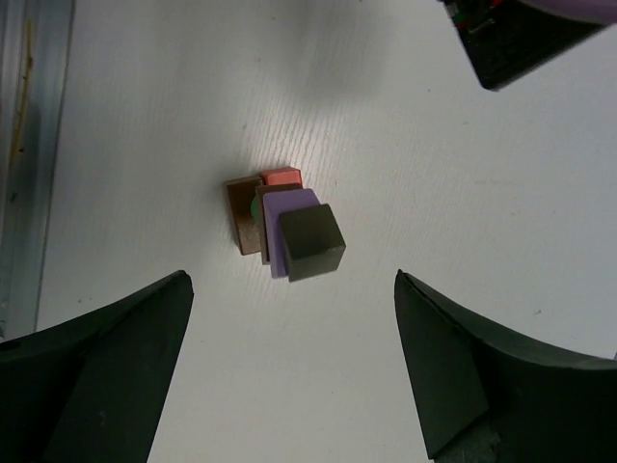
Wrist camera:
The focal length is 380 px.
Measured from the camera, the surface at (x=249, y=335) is 0.364 meters away.
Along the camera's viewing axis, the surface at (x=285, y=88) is 0.318 meters out.
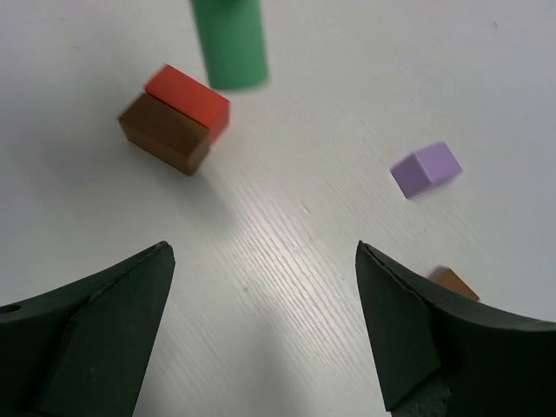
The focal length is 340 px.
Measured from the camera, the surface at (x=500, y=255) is 0.280 meters away.
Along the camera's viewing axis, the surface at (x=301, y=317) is 0.240 meters out.
